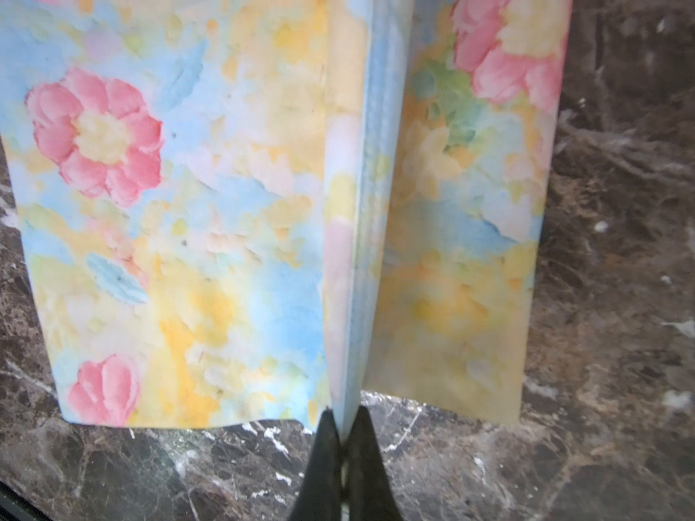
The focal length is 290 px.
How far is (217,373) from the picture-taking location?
13.4 centimetres

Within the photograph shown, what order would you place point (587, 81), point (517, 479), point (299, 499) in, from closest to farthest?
1. point (299, 499)
2. point (587, 81)
3. point (517, 479)

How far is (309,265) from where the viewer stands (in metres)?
0.114

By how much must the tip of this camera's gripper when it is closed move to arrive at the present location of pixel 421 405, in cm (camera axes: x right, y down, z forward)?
(3.4, 1.0, 3.5)

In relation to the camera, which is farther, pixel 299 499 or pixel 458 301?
pixel 458 301

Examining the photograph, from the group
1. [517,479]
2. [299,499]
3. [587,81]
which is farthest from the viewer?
[517,479]

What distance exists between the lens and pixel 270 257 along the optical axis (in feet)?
0.386

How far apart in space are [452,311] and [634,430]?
0.277ft

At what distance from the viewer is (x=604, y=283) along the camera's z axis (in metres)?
0.110

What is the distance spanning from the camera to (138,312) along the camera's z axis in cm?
13.4

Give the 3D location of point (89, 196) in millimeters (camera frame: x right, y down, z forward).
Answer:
(-114, -27, 128)

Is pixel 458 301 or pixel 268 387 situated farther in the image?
pixel 268 387

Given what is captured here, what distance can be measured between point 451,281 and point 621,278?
6.3 cm

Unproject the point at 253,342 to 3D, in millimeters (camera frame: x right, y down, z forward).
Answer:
(-41, 33, 128)

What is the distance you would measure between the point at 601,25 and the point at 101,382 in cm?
25.6

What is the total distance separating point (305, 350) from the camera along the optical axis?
0.412 feet

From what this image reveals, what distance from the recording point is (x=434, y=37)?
9.7 cm

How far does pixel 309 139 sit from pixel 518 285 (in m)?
0.094

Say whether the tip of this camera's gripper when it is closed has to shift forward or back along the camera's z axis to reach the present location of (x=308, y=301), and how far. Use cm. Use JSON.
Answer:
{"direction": "forward", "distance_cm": 2.3}

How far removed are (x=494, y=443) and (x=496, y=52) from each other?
0.142m

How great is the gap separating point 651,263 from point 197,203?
0.572 ft

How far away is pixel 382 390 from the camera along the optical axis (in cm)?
12.8

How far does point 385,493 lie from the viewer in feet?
0.205

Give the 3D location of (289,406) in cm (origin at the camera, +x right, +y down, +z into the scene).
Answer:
(-2.7, 6.4, 13.6)

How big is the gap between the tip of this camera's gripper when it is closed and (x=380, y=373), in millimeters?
34

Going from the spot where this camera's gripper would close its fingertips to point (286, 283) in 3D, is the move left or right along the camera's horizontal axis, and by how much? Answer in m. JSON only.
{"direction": "left", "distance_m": 0.023}

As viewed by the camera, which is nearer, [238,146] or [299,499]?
[299,499]
